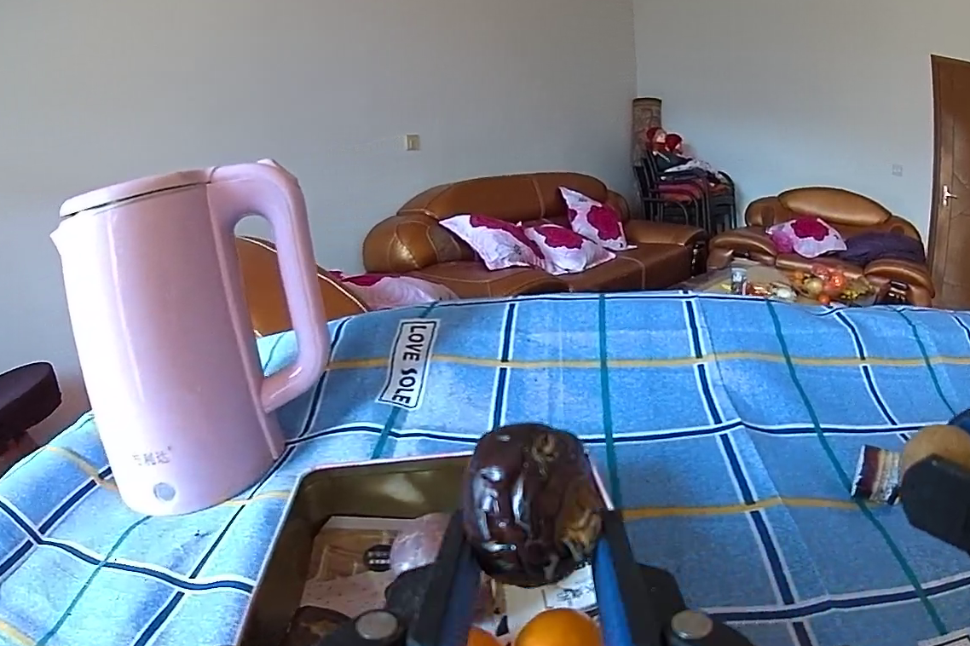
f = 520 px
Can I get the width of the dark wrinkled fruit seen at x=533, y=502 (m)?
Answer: 0.029 meters
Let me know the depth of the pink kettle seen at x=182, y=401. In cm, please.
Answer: 27.1 centimeters
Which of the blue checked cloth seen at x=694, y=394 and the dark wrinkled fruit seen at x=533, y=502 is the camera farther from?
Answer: the blue checked cloth
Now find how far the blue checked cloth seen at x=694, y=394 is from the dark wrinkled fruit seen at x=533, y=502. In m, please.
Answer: 0.300 meters
